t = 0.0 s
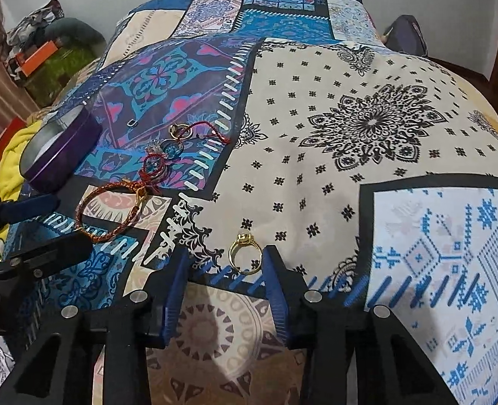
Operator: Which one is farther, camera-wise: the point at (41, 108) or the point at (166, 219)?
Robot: the point at (41, 108)
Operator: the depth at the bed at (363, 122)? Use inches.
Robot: around 5.8 inches
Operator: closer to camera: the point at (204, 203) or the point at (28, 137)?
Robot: the point at (204, 203)
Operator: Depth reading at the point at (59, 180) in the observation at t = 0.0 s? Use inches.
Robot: around 6.5 inches
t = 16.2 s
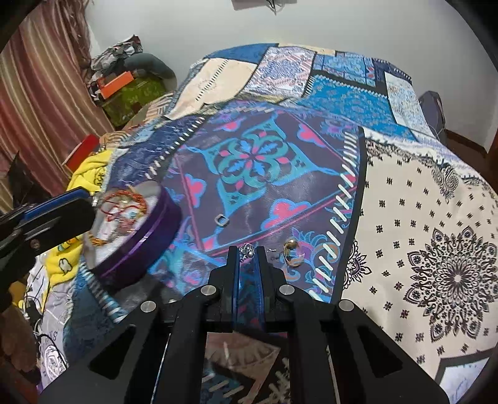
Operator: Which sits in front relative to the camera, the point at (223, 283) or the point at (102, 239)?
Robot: the point at (223, 283)
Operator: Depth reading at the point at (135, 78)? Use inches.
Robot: around 43.5 inches
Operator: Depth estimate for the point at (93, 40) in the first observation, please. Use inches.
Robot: around 43.9 inches
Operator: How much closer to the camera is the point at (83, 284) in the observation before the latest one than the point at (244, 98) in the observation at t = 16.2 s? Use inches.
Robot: 7.2 inches
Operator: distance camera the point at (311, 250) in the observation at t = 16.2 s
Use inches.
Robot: around 5.4 inches
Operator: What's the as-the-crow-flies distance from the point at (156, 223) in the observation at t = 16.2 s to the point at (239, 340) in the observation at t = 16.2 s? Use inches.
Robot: around 4.1 inches
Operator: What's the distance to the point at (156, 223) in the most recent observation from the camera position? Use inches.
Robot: around 5.4 inches
